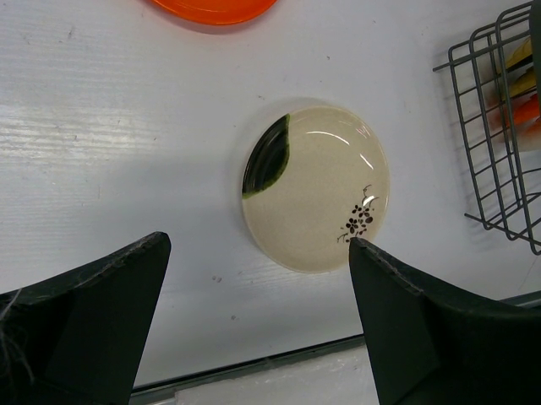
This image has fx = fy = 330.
<question>Within the frame, could more equal-width items be lined up side by side to the left of the rack @ (x=505, y=179) than to its right? Return JSON.</question>
<answer>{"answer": "yes"}</answer>
<question>For a narrow frame that holds only half the photo, left or right, which half should go in so the part of the rack @ (x=505, y=179) is included? Return JSON.</question>
<answer>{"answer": "right"}</answer>
